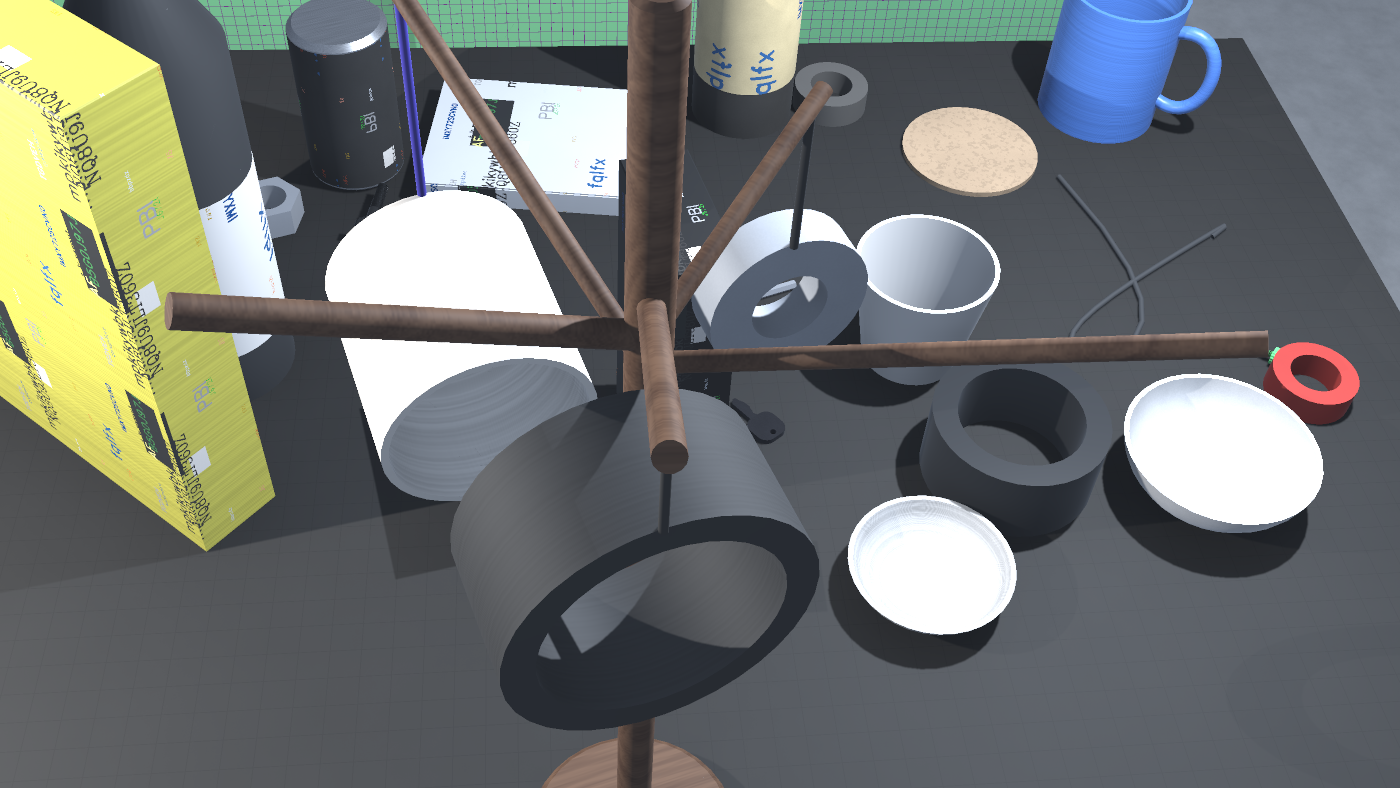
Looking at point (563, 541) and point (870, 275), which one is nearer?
point (563, 541)

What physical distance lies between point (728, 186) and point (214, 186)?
39.6 cm

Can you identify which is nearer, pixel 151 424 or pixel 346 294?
pixel 346 294

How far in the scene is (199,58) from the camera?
0.744 metres

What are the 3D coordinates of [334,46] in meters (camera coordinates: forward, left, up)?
(0.954, 0.237, 0.225)

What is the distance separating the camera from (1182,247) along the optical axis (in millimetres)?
1042

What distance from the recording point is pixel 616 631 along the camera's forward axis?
1.503ft

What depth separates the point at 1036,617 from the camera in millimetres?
829

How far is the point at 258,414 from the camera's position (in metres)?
0.901

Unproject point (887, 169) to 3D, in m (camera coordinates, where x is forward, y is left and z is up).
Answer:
(1.089, -0.139, 0.166)

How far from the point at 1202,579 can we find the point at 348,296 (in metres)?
0.538

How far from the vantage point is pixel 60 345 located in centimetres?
77.5

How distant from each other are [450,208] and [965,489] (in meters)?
0.406

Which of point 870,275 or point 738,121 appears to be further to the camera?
point 738,121

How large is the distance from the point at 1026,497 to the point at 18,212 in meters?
0.548

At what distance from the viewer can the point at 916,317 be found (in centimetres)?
88.3

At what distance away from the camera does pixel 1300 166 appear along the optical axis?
1115mm
